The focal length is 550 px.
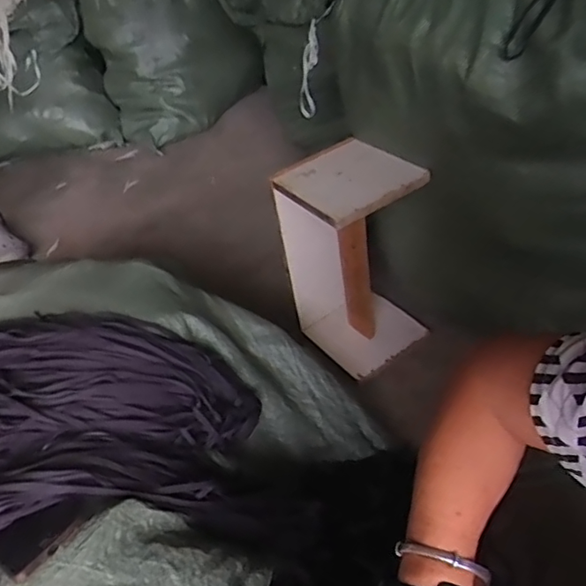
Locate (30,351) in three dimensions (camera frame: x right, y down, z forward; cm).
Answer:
(-36.8, 8.2, 77.3)

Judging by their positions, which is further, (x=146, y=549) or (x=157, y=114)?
(x=157, y=114)

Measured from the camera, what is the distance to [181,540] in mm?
617

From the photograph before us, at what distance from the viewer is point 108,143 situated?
242.8 centimetres

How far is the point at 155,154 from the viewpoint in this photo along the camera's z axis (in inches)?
94.55

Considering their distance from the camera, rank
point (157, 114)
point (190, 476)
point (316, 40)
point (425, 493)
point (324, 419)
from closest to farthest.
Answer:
1. point (425, 493)
2. point (190, 476)
3. point (324, 419)
4. point (316, 40)
5. point (157, 114)

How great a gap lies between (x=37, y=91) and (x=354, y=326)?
5.887 ft

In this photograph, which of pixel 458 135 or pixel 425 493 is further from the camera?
pixel 458 135

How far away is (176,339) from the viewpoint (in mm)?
842

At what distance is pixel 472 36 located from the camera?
0.790m

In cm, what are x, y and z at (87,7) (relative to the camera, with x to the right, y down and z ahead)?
(-81.2, -113.0, 218.0)

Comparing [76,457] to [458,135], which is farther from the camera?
[458,135]

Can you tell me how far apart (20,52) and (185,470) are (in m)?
2.180

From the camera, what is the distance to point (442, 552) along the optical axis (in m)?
0.367

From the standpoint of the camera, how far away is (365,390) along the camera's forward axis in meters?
1.149

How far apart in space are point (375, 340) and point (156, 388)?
0.643m

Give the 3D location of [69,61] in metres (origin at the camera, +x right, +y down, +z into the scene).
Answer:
(-0.945, -0.978, 2.327)

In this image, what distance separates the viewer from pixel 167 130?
2.363 m

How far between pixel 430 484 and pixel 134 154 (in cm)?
233.5

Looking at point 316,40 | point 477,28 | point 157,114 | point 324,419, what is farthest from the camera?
point 157,114

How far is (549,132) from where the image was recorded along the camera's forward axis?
77.5cm

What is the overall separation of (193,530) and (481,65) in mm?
757

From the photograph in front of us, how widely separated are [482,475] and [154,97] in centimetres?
233.7
